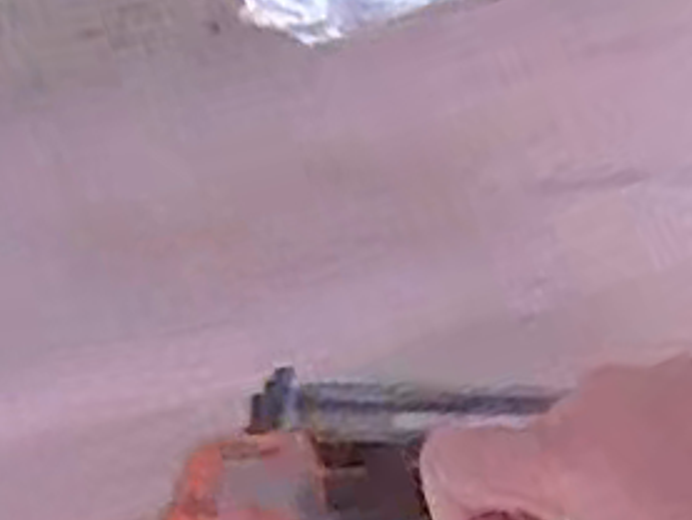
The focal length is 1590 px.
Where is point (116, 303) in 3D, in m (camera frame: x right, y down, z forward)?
(-0.094, 0.018, 0.657)

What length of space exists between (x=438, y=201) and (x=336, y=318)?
0.256 feet

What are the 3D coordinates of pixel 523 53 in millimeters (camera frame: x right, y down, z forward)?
(88, -103, 786)

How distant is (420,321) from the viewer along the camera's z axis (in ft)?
2.240

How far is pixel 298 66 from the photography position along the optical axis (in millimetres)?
811

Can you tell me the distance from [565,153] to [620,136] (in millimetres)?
31

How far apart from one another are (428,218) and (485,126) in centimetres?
6.7

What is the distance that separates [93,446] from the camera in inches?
23.71

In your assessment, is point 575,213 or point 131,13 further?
point 131,13

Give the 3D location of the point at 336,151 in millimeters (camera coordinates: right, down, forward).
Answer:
(-5, -50, 730)

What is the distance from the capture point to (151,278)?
0.664 m

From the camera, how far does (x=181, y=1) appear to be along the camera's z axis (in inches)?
37.80

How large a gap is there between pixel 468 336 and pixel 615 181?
0.099 meters

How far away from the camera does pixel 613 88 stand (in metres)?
0.770

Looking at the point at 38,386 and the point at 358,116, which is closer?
the point at 38,386

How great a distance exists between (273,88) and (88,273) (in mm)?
164

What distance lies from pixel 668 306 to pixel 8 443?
0.290 m

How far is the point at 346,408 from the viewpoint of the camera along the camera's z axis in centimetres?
57.2

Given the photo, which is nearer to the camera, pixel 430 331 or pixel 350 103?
pixel 430 331

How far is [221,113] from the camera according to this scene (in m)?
0.746

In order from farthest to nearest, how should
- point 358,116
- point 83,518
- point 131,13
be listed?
point 131,13
point 358,116
point 83,518

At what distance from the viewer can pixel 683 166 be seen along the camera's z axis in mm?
704

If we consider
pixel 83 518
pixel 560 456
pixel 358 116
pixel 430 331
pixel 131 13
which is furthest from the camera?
pixel 131 13
